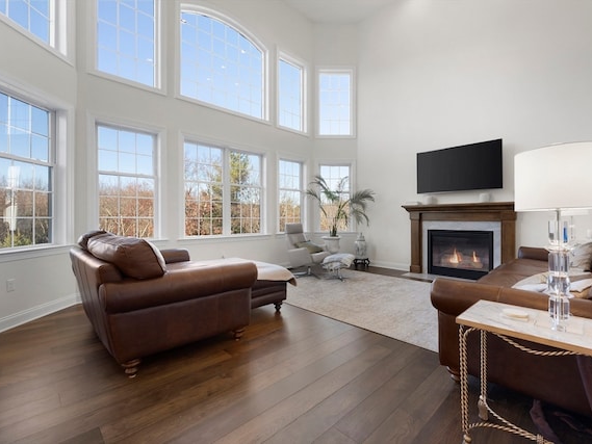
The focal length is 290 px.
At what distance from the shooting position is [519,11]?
4491mm

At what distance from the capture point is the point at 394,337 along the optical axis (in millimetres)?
2544

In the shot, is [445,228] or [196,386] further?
[445,228]

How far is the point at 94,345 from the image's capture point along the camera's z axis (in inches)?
97.7

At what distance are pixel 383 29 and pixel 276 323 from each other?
21.0 feet

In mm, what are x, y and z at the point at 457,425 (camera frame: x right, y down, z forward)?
(818, 1034, 1458)

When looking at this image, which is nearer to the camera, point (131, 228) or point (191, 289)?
point (191, 289)

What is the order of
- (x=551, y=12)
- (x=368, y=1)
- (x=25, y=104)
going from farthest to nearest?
(x=368, y=1)
(x=551, y=12)
(x=25, y=104)

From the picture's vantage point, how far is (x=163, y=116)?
4621mm

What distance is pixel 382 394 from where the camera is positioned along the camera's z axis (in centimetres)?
174

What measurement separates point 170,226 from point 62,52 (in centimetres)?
249

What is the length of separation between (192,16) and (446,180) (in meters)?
5.25

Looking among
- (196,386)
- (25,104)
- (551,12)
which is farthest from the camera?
(551,12)

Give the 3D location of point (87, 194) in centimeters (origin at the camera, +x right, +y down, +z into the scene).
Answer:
(-270, -35, 392)

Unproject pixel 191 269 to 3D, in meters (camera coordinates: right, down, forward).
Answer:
(-0.78, 0.36, 2.25)

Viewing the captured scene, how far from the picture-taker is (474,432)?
4.69 feet

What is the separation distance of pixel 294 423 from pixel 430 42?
6494 mm

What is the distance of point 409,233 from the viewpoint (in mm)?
5730

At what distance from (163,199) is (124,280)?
9.40ft

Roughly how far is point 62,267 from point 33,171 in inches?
45.2

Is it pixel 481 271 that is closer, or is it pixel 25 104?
pixel 25 104

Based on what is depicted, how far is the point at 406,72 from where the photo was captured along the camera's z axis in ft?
19.1

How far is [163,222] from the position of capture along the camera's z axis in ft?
15.2
